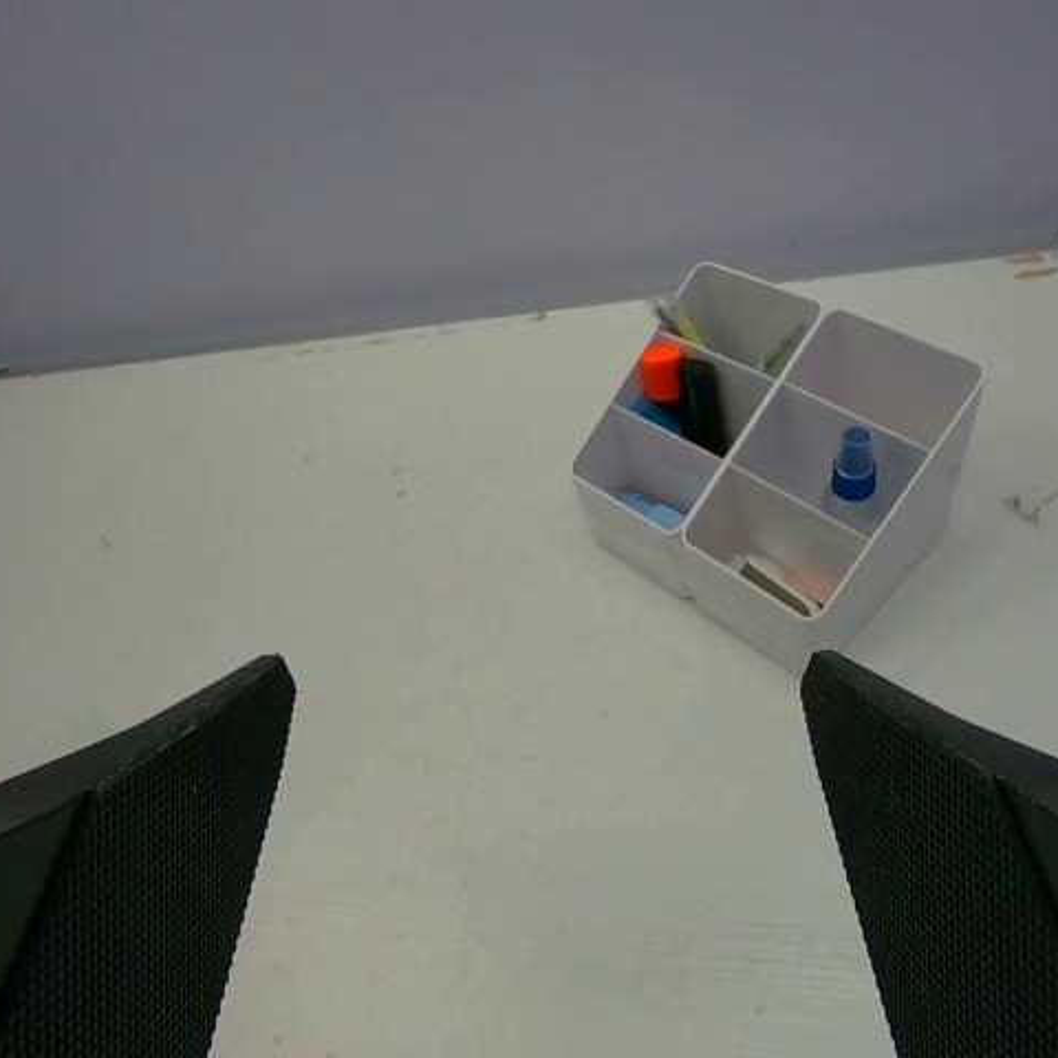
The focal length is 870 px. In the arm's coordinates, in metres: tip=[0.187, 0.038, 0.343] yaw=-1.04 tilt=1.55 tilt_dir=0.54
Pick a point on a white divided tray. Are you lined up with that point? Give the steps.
White divided tray: at (854, 373)
Going straight down, the gripper lands at: (727, 1012)
Gap right in the image ≈ 0.118 m
Gap up in the image ≈ 0.310 m
Image right, in the arm's axes = (cos(yaw), sin(yaw)) = (cos(-1.04), sin(-1.04)) = (0.506, -0.862)
Image up, in the arm's axes = (-sin(yaw), cos(yaw)) = (0.862, 0.506)
Move = gap right × image right + gap up × image up = 0.118 × (0.506, -0.862) + 0.310 × (0.862, 0.506) = (0.327, 0.055) m
New position = tip + move = (0.187, 0.038) + (0.327, 0.055) = (0.514, 0.093) m
Distance to move = √(0.327² + 0.055²) = 0.332 m
Lined up (within 0.02 m)? 0.332 ≥ 0.02, so no
